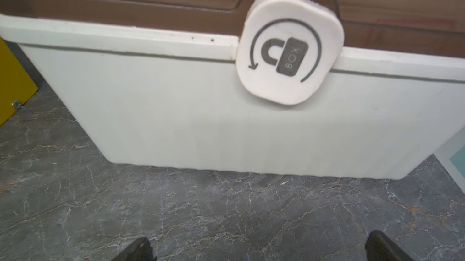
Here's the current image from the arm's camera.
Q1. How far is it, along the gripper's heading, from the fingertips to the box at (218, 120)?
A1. About 8 centimeters.

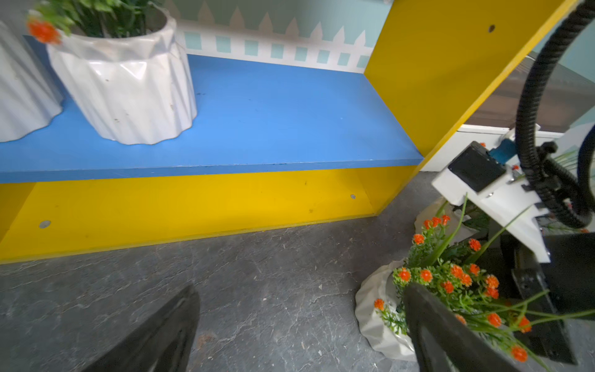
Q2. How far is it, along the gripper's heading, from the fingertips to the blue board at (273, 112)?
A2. About 20 centimeters.

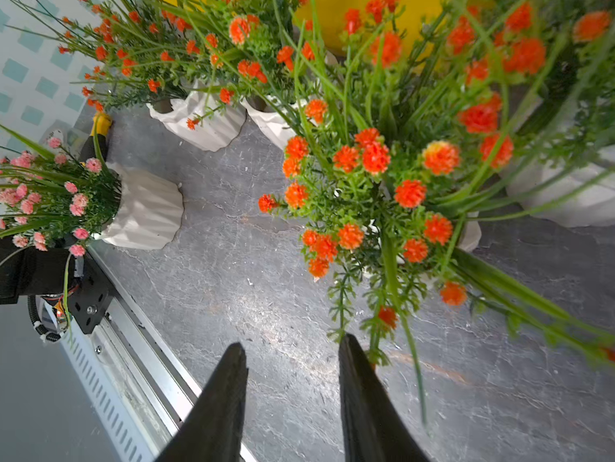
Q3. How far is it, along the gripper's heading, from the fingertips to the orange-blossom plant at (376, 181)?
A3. About 3 centimeters.

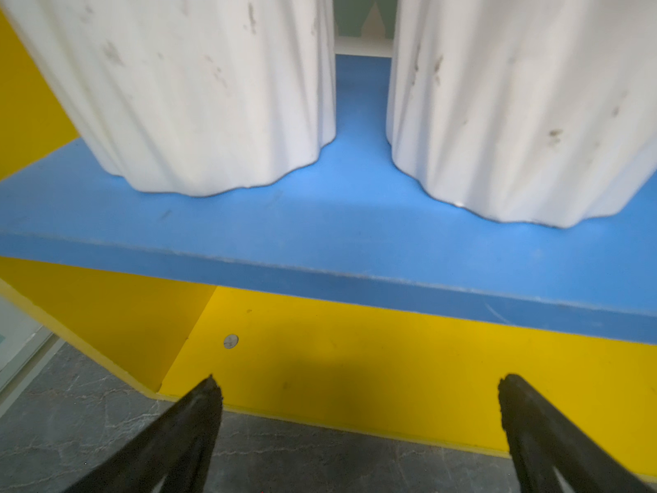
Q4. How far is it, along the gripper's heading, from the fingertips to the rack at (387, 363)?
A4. About 7 centimeters.

